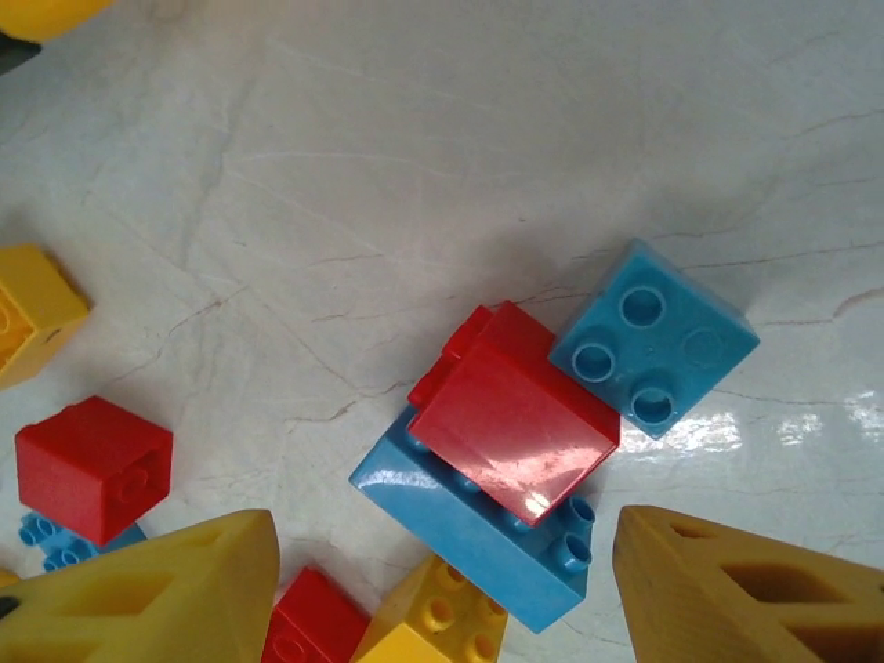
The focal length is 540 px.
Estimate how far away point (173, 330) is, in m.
0.187
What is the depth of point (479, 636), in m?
0.159
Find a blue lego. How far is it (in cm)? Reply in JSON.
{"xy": [529, 569], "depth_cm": 13.4}
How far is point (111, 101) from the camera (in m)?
0.165
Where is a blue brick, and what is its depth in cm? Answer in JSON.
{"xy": [65, 549], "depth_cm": 21.6}
